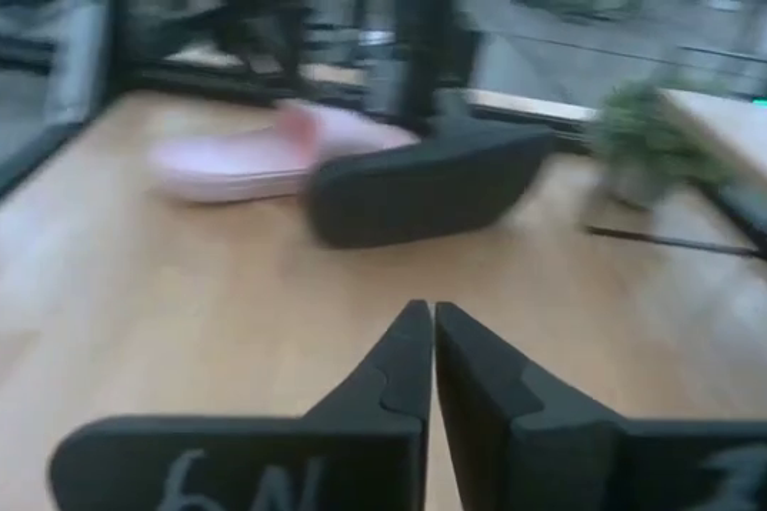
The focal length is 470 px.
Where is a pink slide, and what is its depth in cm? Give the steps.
Pixel: (252, 164)
Edges: (164, 189), (370, 120)
Size in pixels = sqrt((370 - 164)**2 + (189 - 120)**2) = 217 px
Real size ~ 19.2 cm
Depth = focal length * real size / size in pixels = 470 * 19.2 / 217 = 41.6 cm
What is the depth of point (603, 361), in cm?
33.4
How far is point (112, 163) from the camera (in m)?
0.426
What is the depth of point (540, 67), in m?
3.092
